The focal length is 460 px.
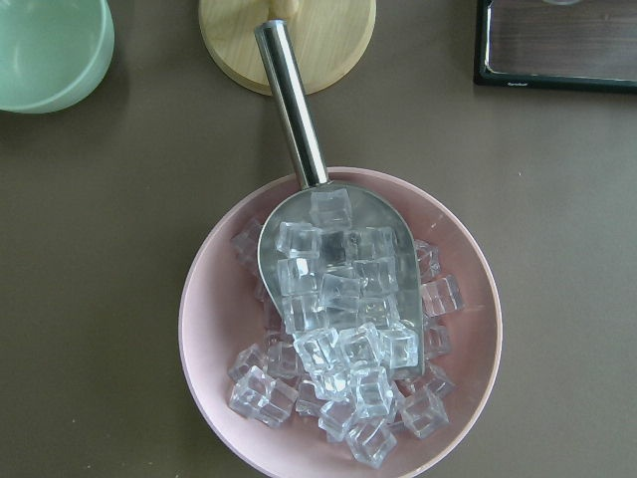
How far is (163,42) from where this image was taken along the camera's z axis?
1.313 ft

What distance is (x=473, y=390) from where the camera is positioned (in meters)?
0.29

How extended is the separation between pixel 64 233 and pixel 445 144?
0.33 m

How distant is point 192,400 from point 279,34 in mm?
288

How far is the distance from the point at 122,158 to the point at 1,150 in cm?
10.8

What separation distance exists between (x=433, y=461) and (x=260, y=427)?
11.4cm

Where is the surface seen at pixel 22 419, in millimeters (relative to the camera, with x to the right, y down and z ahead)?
(-248, 152, 382)

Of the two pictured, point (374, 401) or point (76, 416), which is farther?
point (76, 416)

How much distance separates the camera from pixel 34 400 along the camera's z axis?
382 millimetres

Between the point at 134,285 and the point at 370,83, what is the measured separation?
262 mm

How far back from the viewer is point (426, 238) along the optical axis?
32.5 cm

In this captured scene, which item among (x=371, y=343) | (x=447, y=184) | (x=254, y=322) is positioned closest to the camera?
(x=371, y=343)

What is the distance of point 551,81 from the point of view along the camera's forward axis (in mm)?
374

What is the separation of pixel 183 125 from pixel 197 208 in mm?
73

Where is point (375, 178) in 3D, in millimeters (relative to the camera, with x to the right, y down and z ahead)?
(35, -36, 286)

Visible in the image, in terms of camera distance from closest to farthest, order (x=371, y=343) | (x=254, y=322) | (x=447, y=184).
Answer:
(x=371, y=343), (x=254, y=322), (x=447, y=184)

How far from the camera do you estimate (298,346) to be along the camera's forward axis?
0.29 meters

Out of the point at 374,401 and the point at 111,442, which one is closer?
the point at 374,401

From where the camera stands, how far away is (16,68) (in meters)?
0.39

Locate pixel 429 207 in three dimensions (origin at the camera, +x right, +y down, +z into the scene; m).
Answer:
(0.069, -0.019, 0.290)

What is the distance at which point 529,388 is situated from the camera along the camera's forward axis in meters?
0.37

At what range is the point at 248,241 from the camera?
32.0cm

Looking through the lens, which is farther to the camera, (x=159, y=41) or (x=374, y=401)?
(x=159, y=41)
